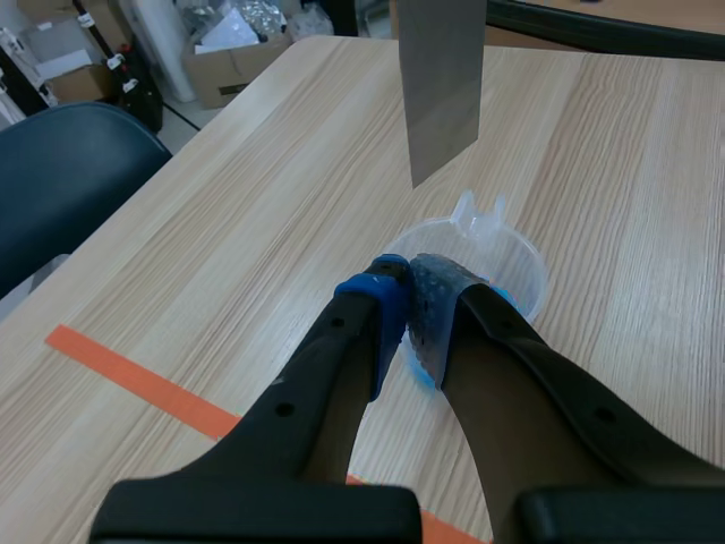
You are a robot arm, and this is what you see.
From where this photo was taken, how far away is the plate at <442, 79> in cm?
14.8

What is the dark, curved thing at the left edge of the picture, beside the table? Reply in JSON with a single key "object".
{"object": "chair"}

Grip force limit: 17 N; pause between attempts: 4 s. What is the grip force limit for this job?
17 N

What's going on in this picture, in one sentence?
A black gripper with blue on its fingertips reaches over a clear plastic container on a light wood-grain table, with boxes and other clutter in the background.

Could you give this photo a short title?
Gripper Over a Wooden Table

The spot at pixel <532, 416> closer than the spot at pixel <435, 147>? (Y/N)
Y

